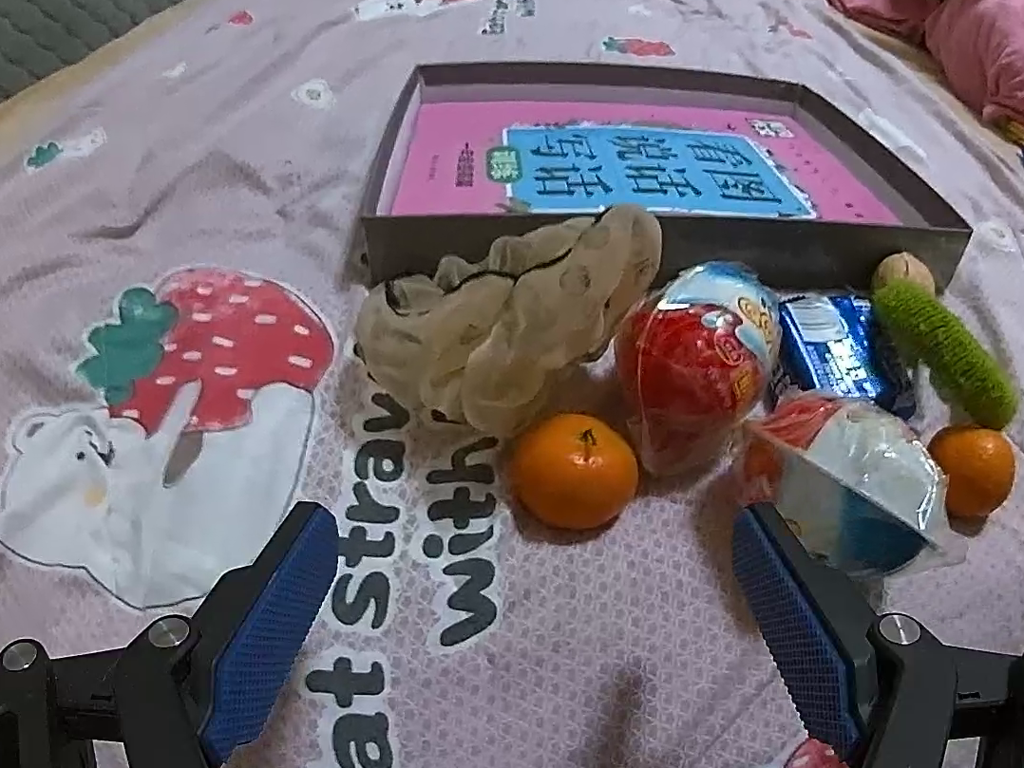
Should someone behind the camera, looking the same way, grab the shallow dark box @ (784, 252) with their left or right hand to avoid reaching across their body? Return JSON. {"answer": "right"}
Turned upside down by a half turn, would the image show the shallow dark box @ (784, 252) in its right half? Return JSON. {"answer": "no"}
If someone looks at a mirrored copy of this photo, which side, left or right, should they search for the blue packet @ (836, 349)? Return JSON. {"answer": "left"}
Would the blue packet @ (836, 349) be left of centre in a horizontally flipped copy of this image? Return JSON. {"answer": "yes"}
